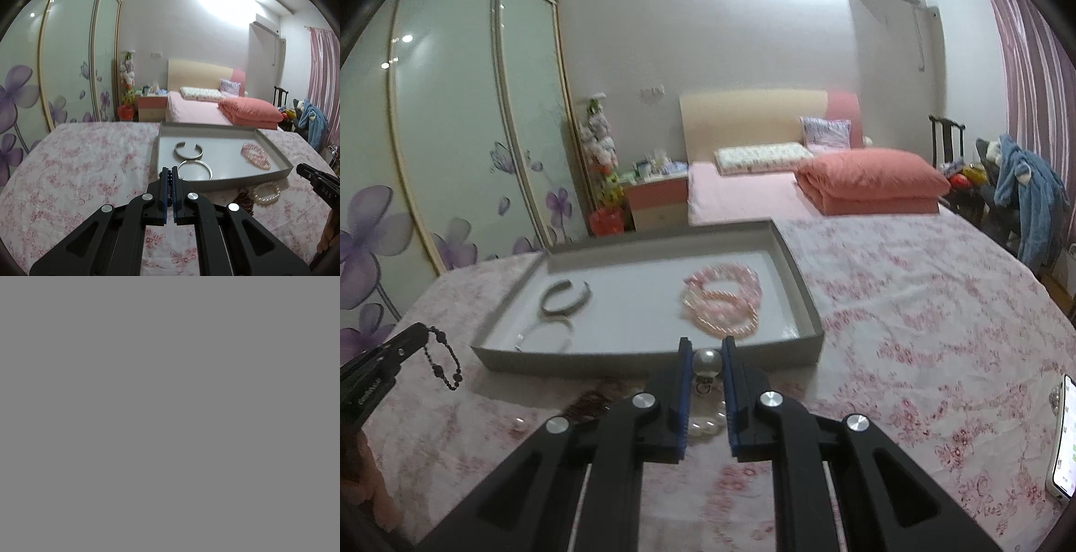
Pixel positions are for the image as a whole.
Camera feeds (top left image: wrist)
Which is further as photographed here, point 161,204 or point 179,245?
point 179,245

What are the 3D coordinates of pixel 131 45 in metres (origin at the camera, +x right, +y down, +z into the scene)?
(-0.651, -1.558, 1.736)

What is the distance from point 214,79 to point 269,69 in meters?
1.540

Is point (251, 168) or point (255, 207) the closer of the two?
point (255, 207)

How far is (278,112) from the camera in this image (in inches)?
43.73

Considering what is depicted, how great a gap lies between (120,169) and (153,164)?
0.224 feet

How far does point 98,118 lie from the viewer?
1461 millimetres

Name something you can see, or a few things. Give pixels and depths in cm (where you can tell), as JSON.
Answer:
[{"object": "white pearl bracelet", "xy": [267, 192]}, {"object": "thin silver bangle", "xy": [196, 169]}, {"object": "silver cuff", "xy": [188, 150], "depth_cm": 31.5}]

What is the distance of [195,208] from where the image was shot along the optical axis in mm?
67

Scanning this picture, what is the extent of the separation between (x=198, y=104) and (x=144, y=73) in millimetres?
1100

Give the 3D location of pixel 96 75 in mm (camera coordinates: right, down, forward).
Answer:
(-881, -765, 1273)

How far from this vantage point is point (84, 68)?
1010 mm

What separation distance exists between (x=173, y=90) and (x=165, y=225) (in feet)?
7.183

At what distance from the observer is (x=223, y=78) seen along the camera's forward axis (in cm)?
205.8

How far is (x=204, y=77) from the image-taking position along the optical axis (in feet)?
6.722

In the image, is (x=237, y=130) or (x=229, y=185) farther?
(x=237, y=130)

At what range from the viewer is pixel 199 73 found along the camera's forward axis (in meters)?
2.015

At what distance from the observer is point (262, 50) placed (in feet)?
5.890
